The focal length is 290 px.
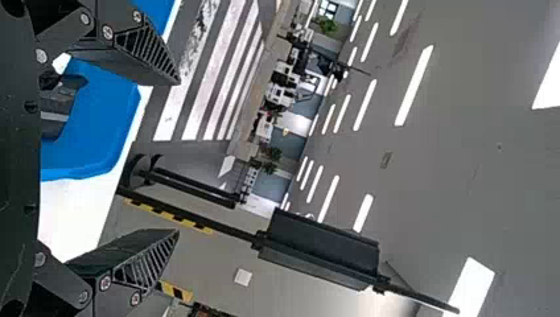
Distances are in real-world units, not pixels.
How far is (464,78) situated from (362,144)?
2.571 m

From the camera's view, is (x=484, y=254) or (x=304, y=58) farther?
(x=304, y=58)

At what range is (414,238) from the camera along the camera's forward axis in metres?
2.858

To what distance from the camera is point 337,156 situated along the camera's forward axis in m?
6.824

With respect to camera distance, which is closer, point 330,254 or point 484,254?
point 330,254

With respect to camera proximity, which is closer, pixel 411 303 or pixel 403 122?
pixel 411 303

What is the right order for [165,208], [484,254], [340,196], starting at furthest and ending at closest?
1. [340,196]
2. [484,254]
3. [165,208]

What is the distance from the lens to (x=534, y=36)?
2304 millimetres

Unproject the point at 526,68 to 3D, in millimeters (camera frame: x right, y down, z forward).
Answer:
(1958, -710, 2260)

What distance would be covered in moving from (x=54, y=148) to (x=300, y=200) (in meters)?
8.286

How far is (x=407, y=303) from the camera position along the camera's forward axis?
236.4 cm

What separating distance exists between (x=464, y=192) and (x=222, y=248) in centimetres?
207.8

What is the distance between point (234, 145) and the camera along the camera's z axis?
613.3 centimetres

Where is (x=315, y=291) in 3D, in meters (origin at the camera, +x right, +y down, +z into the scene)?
(0.282, 1.107, 2.345)

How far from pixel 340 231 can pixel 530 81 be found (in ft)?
6.264

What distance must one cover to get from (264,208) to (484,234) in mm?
7435

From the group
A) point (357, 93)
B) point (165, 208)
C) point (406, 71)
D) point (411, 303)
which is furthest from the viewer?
point (357, 93)

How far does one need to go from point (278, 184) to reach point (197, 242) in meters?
7.415

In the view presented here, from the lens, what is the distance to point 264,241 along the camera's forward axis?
1606mm

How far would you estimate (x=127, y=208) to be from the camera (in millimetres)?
2283

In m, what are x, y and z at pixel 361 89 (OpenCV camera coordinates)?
(1.959, -1.651, 6.951)

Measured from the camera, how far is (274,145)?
9.737 meters

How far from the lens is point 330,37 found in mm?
9227
